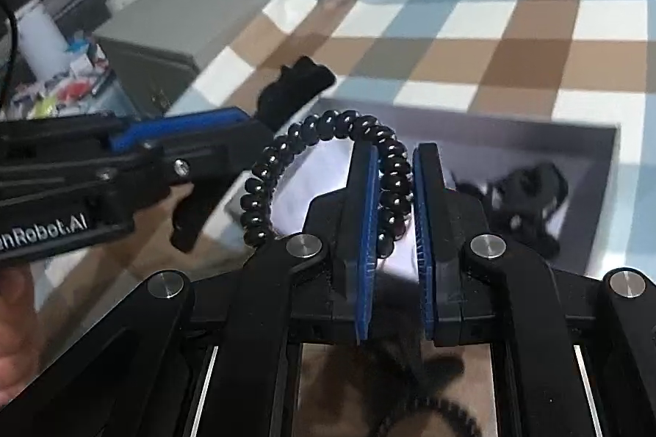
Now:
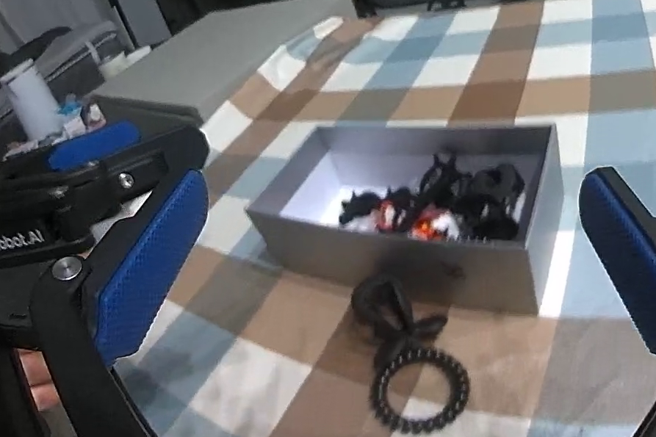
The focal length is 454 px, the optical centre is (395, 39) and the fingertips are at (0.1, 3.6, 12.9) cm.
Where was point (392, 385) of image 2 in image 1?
[392, 436]
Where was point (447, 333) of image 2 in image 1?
[461, 380]
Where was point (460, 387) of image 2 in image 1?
out of view
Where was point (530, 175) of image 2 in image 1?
[575, 180]
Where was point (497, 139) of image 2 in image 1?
[542, 134]
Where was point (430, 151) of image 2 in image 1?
[461, 139]
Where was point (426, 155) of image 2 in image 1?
[456, 142]
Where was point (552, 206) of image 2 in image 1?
[605, 230]
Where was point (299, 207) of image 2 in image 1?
[299, 194]
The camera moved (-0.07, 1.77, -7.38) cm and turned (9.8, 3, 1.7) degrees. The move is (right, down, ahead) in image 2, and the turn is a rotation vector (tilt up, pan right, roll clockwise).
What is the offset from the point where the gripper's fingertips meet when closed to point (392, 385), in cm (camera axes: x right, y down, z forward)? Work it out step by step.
In image 1: (392, 436)
Lens distortion: too large to triangulate
Depth ≈ 19.0 cm
Right of the camera ≈ -0.2 cm
Down from the camera ≈ 18.4 cm
Offset = (right, down, depth) - fingertips = (-0.2, 18.4, 19.0) - (0.1, 3.6, 12.9) = (-0.3, 14.8, 6.1) cm
Would the fingertips close on that exact spot? no
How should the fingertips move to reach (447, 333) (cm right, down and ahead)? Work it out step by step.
In image 1: (461, 380)
Lens distortion: too large to triangulate
Depth ≈ 21.4 cm
Right of the camera ≈ 2.9 cm
Down from the camera ≈ 16.4 cm
Offset = (right, down, depth) - fingertips = (2.9, 16.4, 21.4) - (0.1, 3.6, 12.9) = (2.8, 12.8, 8.5) cm
Would the fingertips close on that exact spot? no
